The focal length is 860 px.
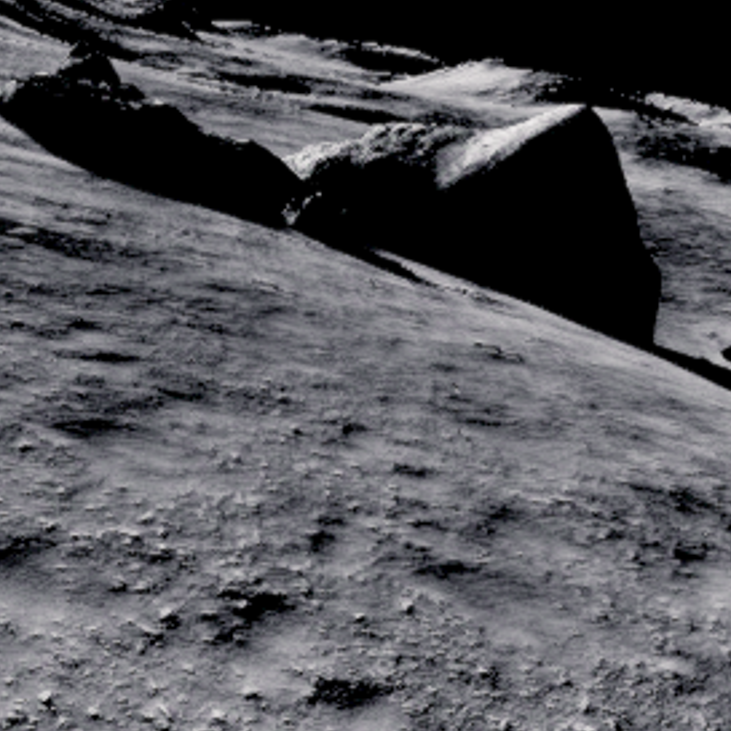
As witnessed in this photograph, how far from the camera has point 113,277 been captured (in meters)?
14.0

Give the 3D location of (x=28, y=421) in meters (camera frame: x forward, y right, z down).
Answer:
(9.09, -3.73, 0.61)

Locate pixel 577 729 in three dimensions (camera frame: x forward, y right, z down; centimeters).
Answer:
(764, 160, 284)

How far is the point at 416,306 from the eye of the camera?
59.4ft

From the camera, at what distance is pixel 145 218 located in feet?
58.9

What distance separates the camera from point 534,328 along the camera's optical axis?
2017 cm

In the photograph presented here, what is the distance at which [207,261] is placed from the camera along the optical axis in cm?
1635

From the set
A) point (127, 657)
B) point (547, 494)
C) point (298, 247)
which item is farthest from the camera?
point (298, 247)

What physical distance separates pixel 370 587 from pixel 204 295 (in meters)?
7.38

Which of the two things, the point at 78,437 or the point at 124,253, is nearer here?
the point at 78,437

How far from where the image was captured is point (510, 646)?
8.35m

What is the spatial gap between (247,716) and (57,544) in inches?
89.2

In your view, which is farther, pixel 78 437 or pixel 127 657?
pixel 78 437

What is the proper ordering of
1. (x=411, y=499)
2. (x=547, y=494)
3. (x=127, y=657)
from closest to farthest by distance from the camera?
(x=127, y=657) → (x=411, y=499) → (x=547, y=494)

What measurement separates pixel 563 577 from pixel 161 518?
169 inches

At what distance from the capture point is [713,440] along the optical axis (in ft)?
52.7

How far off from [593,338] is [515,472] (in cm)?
1092

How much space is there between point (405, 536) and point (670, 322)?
151 ft

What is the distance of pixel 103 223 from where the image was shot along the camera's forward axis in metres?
16.6

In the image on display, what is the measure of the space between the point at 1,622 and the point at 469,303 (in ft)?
50.0

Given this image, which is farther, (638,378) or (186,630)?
(638,378)

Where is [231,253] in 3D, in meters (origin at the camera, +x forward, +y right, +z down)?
(17.41, -2.84, -2.37)

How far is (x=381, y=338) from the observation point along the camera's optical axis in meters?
15.2
